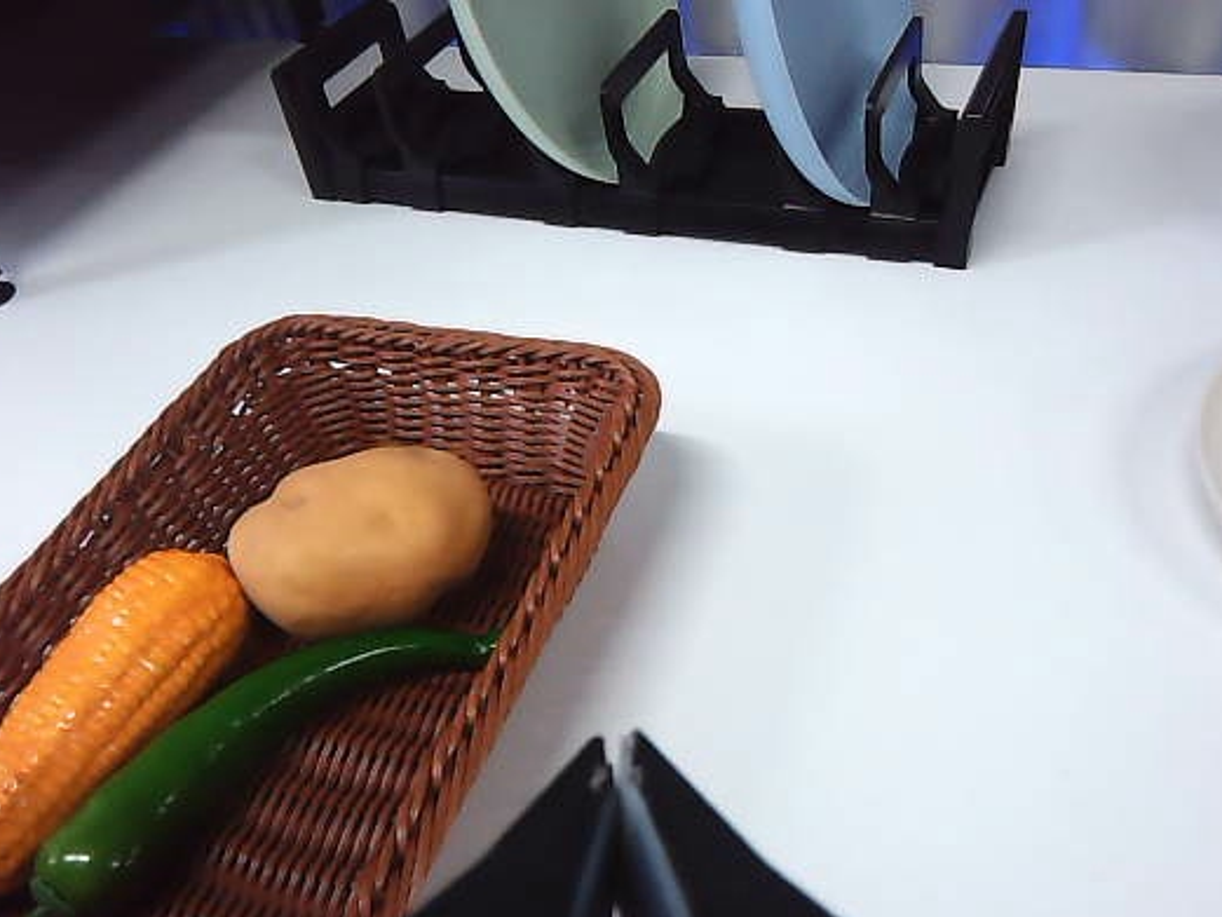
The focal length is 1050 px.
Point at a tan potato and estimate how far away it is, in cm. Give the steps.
Pixel: (360, 540)
Edge pixels: (237, 578), (492, 505)
Apparent span = √((492 − 237)² + (578 − 505)²) = 265 px
Real span ≈ 9.1 cm
Depth = focal length × real span ÷ apparent span = 1050 × 9.1 ÷ 265 = 36.1 cm
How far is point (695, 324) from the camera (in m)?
0.543
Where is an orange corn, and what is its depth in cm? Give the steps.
Pixel: (85, 725)
Edge pixels: (28, 685), (113, 768)
Apparent span = √((113 − 28)² + (768 − 685)²) = 119 px
Real span ≈ 3.9 cm
Depth = focal length × real span ÷ apparent span = 1050 × 3.9 ÷ 119 = 34.4 cm
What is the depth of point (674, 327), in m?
0.543
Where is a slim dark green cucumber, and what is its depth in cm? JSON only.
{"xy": [235, 754], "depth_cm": 33.7}
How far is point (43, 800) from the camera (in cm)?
32.0
